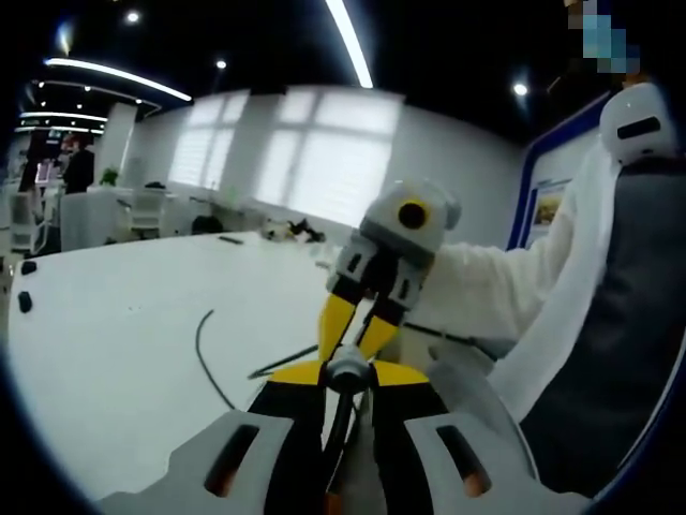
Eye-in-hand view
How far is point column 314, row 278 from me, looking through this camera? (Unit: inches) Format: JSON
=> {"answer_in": 43.9}
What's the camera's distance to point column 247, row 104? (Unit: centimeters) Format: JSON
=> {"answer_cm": 252.5}
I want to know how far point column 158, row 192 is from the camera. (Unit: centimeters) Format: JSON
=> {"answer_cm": 210.8}
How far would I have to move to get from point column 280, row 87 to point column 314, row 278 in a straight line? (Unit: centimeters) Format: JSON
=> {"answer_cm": 287.9}
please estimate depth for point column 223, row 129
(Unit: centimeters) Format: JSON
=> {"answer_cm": 265.7}
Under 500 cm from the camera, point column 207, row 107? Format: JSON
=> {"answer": true}
